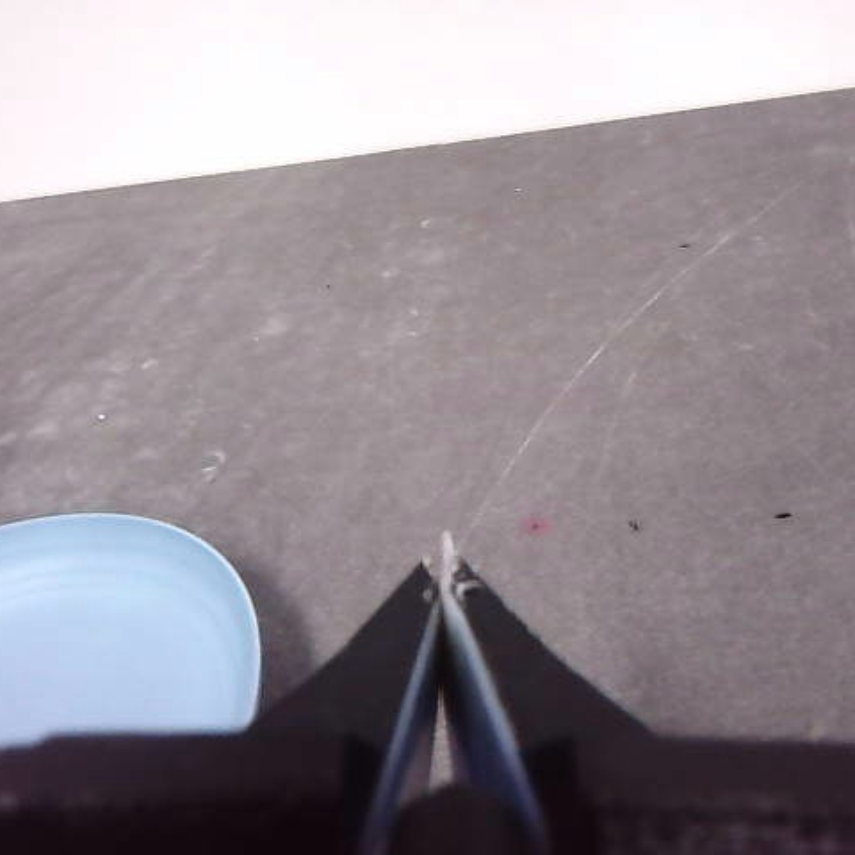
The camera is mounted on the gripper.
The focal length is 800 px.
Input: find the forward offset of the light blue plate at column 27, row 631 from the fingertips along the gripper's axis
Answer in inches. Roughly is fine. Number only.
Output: 5
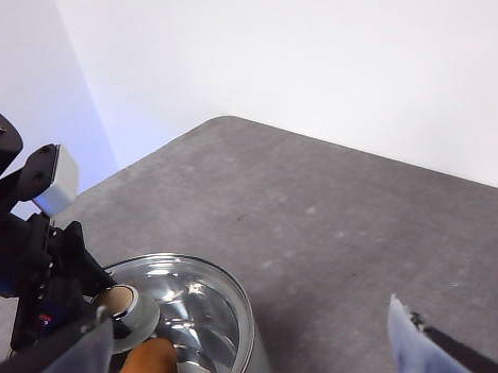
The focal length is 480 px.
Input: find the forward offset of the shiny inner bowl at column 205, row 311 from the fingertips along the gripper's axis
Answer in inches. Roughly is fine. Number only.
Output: 14
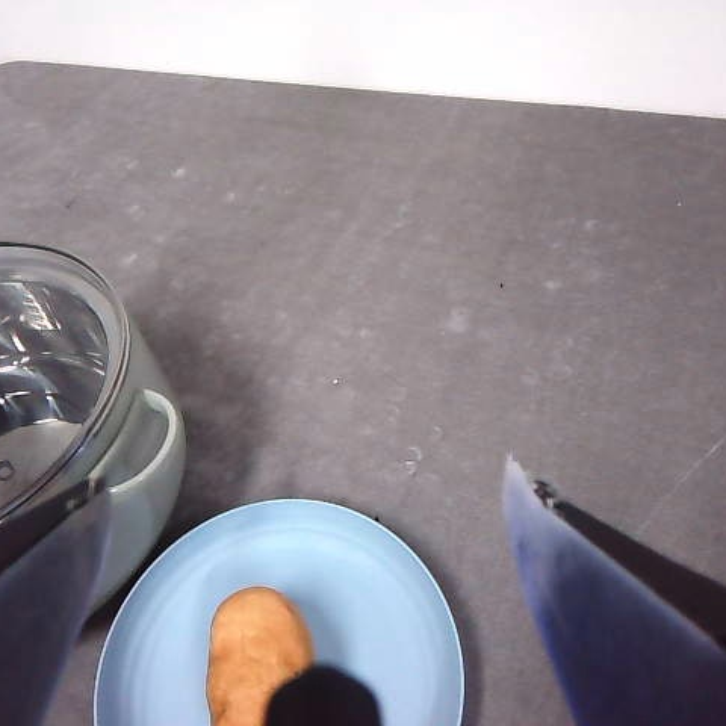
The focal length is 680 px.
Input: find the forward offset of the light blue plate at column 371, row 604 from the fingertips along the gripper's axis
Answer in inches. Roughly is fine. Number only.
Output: 8
